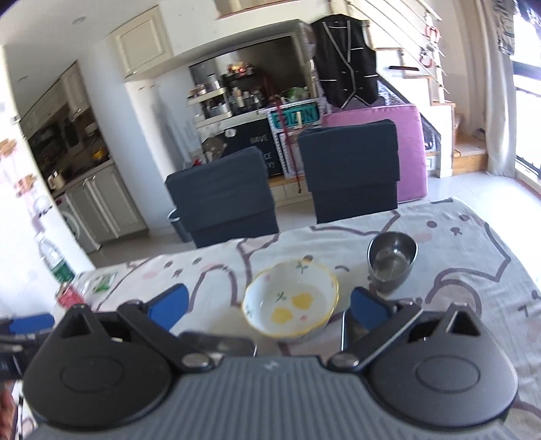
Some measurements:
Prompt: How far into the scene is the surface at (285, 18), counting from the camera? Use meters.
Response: Close to 1.29 meters.

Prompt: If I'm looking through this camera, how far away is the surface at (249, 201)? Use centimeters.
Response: Close to 96 centimeters.

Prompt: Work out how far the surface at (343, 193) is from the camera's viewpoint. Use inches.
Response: About 39 inches.

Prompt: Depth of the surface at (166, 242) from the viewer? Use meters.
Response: About 2.25 meters from the camera.

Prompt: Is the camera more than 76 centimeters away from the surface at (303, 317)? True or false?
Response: false

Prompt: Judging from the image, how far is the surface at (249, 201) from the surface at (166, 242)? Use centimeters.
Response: Around 159 centimeters, point to point.

